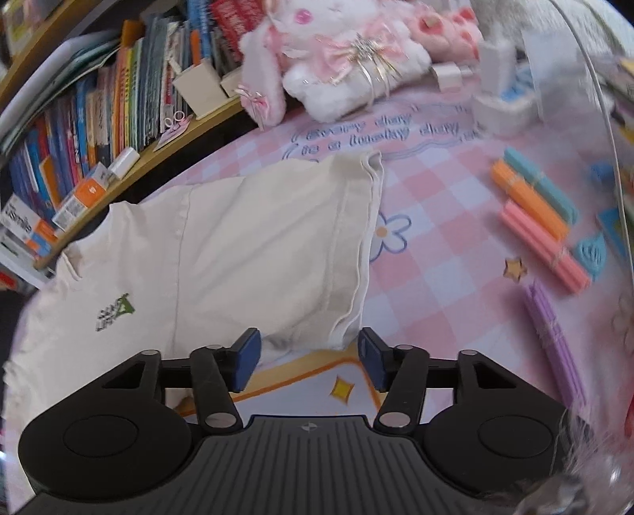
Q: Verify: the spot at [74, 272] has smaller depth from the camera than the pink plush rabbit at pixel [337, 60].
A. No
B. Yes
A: A.
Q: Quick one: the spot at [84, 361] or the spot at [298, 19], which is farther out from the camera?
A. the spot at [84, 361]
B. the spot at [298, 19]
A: A.
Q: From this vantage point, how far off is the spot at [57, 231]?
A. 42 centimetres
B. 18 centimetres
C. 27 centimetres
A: A.
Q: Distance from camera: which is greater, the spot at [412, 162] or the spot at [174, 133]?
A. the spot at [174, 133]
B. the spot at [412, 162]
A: A.
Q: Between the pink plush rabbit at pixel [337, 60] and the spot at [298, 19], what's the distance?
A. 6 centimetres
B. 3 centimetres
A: A.
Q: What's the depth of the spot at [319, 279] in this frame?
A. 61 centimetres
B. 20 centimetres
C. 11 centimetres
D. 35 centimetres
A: B.
